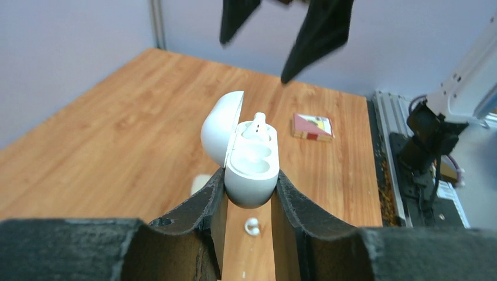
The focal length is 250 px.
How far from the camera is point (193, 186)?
434 millimetres

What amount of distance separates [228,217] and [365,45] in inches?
24.30

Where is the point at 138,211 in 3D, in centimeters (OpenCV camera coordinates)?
(-18.6, 11.3, 40.9)

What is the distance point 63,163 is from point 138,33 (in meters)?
0.478

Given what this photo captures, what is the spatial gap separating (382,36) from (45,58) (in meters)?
0.809

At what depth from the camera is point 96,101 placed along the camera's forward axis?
601 millimetres

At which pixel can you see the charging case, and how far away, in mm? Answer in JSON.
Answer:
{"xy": [251, 166], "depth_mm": 113}

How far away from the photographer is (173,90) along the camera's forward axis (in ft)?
2.182

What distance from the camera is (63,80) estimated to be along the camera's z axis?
0.559m

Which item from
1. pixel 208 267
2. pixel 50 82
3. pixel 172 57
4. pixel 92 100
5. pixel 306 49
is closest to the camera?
pixel 208 267

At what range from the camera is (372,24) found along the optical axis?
2.229ft

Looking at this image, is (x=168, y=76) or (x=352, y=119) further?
(x=168, y=76)

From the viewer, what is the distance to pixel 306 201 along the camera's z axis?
0.097m

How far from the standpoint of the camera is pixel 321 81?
81.9 cm

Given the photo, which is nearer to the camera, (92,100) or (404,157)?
(404,157)

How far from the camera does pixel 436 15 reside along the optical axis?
0.633m

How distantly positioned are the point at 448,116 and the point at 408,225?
0.668ft

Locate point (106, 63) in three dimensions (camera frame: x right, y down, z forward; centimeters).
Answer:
(-38.9, -21.2, 66.7)
